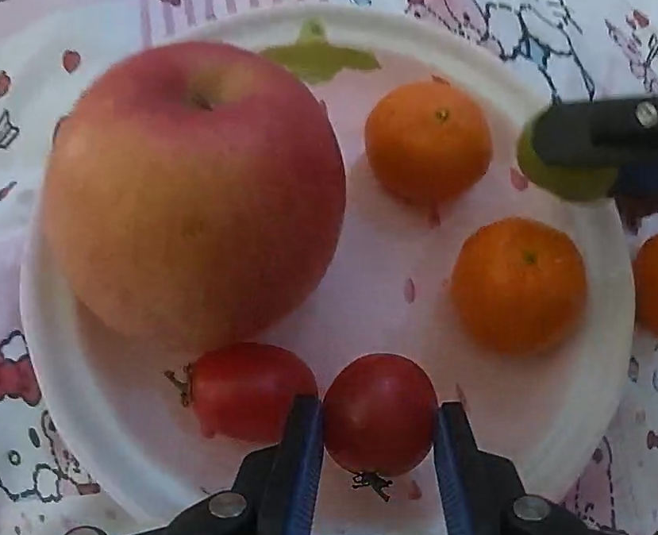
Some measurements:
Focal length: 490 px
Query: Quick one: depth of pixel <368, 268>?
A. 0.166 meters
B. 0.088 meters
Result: A. 0.166 meters
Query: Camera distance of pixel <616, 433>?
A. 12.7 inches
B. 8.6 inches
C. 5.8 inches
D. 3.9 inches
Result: C. 5.8 inches
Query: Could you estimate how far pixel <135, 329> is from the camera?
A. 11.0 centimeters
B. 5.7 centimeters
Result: A. 11.0 centimeters
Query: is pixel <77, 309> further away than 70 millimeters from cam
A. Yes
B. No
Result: A. Yes
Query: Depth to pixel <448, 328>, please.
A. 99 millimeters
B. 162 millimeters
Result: B. 162 millimeters
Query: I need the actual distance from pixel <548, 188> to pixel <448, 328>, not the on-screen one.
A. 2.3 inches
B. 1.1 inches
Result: A. 2.3 inches
